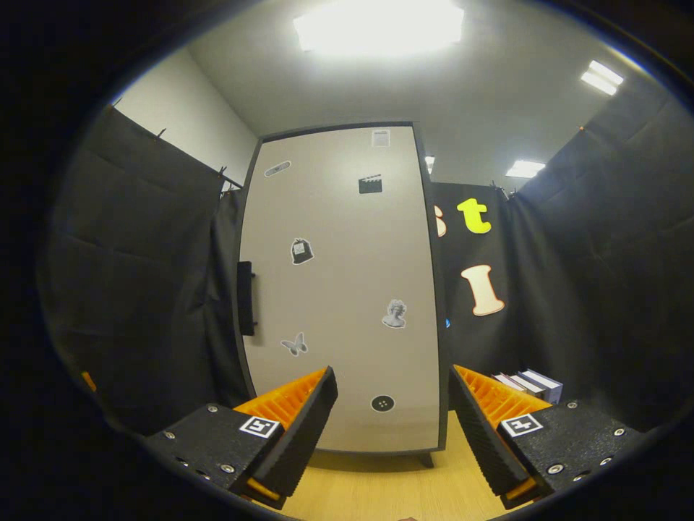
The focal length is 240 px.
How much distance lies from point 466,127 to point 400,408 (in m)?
2.789

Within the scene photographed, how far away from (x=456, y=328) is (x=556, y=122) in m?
2.710

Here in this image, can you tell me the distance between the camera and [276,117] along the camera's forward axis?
1.967 m

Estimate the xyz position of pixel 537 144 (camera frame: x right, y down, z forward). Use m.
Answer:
(2.240, -1.704, 1.792)

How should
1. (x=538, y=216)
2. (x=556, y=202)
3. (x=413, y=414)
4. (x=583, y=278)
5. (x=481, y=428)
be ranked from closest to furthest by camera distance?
(x=481, y=428), (x=413, y=414), (x=583, y=278), (x=556, y=202), (x=538, y=216)

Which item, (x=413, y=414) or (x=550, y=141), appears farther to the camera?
(x=550, y=141)

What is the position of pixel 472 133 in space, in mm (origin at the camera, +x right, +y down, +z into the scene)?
(1332, -1677, 1985)

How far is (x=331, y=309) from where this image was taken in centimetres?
38.1

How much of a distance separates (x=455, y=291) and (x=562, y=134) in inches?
106.06

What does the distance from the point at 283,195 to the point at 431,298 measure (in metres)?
0.356

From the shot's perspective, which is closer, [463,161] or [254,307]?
[254,307]

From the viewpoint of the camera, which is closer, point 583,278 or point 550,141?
point 583,278

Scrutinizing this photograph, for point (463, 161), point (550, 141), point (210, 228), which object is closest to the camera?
point (210, 228)

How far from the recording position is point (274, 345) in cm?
38.9

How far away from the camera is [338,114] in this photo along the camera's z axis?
1.976 meters

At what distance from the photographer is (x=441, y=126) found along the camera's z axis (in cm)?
199.7

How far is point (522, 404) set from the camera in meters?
0.063

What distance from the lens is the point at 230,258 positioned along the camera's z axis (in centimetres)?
104.5

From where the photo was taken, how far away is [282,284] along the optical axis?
0.405 m

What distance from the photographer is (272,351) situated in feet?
1.273

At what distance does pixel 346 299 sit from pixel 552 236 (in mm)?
929

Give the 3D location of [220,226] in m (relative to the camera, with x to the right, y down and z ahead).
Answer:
(-0.688, -0.206, 1.108)

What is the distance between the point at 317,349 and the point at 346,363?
5.6 centimetres
